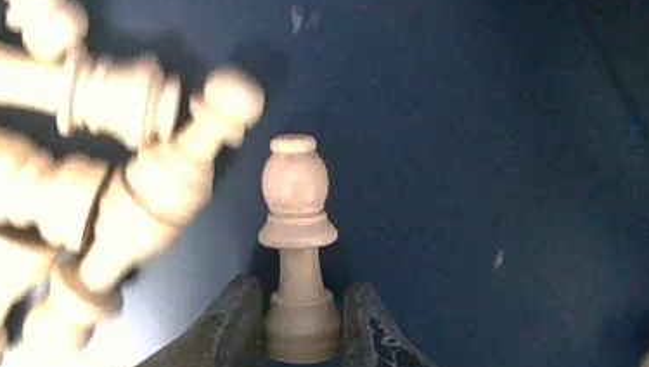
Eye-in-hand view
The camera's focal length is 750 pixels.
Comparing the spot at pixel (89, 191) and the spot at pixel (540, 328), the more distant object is the spot at pixel (540, 328).
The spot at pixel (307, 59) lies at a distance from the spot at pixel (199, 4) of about 22 millimetres.
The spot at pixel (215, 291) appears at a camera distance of 153 millimetres.
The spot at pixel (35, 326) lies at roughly 141 millimetres from the camera.
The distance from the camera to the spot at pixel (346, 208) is 151 millimetres.
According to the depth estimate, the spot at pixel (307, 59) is 144 millimetres from the camera.
